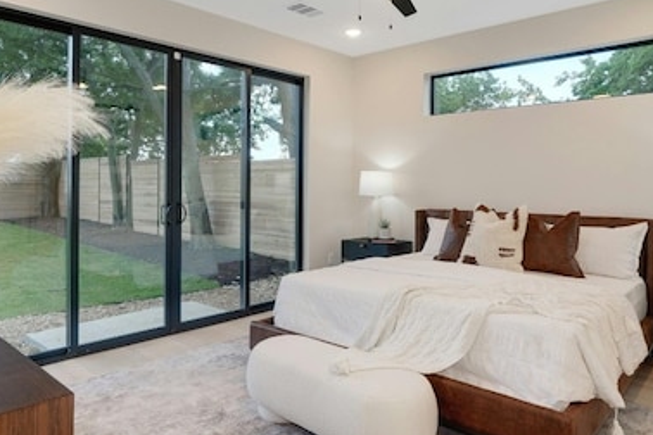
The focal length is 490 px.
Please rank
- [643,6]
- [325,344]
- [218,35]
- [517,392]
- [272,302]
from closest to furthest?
[517,392]
[325,344]
[643,6]
[218,35]
[272,302]

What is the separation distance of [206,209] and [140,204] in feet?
2.13

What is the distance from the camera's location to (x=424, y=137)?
5.16 metres

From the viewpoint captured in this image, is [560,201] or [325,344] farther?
[560,201]

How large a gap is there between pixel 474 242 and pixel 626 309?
1.30 m

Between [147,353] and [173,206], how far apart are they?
48.8 inches

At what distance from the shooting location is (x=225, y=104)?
4.83 m

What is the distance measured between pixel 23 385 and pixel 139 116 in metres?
3.48

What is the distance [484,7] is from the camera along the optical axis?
4.09 metres

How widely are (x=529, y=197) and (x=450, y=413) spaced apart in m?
2.53

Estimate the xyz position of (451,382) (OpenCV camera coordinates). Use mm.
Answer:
(627, 815, 2481)

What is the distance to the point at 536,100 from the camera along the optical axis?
442 centimetres

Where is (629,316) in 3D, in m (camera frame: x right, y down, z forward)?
(1.78, 0.58, 2.84)

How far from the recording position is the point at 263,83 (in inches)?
202

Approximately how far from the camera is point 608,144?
3.93 m

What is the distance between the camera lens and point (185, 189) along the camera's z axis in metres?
4.56

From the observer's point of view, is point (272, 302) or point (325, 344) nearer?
point (325, 344)

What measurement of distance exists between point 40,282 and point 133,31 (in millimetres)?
2067

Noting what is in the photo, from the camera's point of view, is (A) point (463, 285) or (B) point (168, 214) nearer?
(A) point (463, 285)

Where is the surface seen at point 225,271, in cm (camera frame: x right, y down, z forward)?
(-99, 52, 498)

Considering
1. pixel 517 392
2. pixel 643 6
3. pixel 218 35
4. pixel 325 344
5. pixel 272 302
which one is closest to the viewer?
pixel 517 392

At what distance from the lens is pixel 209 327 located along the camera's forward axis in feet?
15.5

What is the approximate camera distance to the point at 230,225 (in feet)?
16.3
